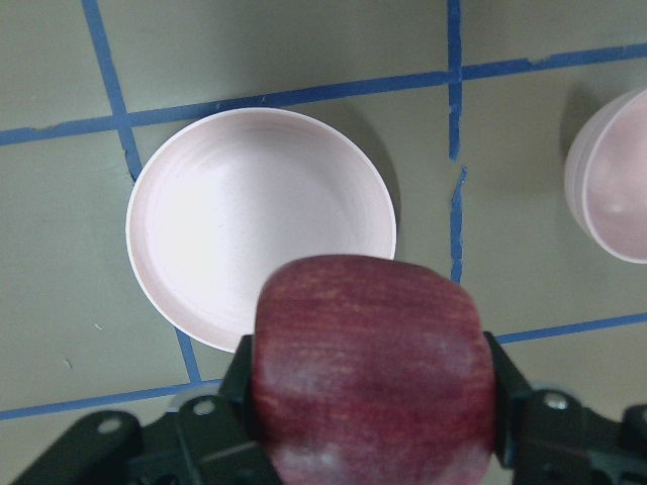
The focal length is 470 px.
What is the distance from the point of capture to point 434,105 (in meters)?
0.346

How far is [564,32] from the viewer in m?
0.334

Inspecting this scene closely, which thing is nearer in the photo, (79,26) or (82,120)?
(79,26)

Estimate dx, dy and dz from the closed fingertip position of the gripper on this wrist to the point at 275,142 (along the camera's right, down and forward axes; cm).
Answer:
(-5.2, -10.9, 18.1)

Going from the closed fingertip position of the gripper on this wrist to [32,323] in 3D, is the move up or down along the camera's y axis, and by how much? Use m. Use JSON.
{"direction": "down", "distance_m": 0.030}

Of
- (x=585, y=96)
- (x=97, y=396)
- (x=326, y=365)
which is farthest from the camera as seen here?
(x=97, y=396)

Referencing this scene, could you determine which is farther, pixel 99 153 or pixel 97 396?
pixel 97 396

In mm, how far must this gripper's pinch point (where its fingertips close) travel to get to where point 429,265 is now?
249

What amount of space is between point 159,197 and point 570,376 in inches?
16.09

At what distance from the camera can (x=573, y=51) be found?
1.113 ft

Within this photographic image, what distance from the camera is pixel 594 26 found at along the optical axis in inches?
13.15

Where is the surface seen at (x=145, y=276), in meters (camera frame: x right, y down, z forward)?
(-0.140, 0.027, 0.356)

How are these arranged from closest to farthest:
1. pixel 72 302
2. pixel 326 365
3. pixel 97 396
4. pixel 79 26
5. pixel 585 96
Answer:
pixel 326 365 < pixel 79 26 < pixel 585 96 < pixel 72 302 < pixel 97 396

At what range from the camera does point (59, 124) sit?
13.03 inches

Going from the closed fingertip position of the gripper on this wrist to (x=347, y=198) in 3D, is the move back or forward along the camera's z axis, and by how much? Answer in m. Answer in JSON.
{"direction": "forward", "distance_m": 0.202}

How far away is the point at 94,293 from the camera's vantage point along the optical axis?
1.258ft

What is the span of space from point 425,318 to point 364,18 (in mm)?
258

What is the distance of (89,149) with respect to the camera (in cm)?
33.9

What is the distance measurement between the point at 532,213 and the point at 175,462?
356 millimetres

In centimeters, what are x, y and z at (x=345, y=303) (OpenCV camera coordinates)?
(0.4, 1.7, 12.8)

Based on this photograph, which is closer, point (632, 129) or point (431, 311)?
point (431, 311)

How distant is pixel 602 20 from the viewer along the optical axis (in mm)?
333

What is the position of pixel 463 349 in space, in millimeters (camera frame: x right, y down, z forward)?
(35, 29, 125)

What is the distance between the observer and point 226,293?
384 mm

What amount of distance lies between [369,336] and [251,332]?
28.6 centimetres

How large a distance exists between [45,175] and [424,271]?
312 millimetres

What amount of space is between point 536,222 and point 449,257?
7.6 centimetres
